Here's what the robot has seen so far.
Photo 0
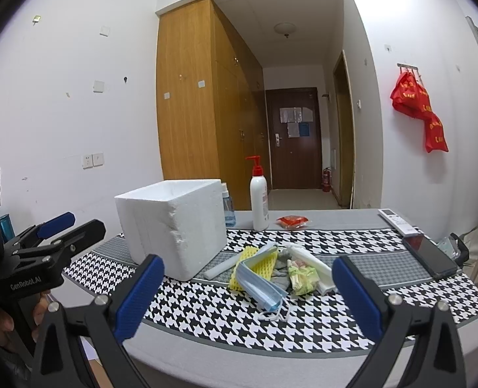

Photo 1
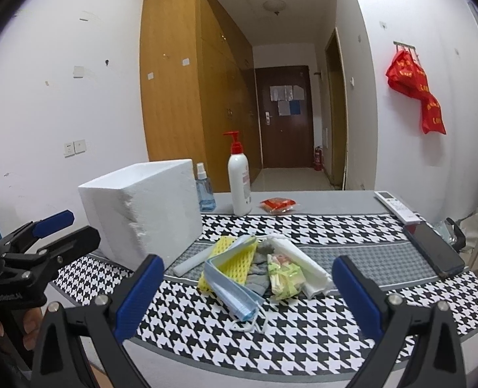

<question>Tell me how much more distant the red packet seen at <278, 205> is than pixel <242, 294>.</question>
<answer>26 cm</answer>
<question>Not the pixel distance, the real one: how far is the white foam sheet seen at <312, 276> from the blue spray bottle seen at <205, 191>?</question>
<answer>36 cm</answer>
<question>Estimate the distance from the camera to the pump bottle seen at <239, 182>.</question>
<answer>46 cm</answer>
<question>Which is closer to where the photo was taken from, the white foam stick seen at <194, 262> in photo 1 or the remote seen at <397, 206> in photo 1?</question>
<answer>the white foam stick</answer>
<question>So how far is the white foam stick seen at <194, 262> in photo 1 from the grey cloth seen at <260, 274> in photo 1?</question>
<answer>11 cm</answer>
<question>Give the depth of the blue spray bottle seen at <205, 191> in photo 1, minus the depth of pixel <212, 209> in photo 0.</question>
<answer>11 cm</answer>
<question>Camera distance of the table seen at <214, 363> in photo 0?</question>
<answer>18 cm</answer>
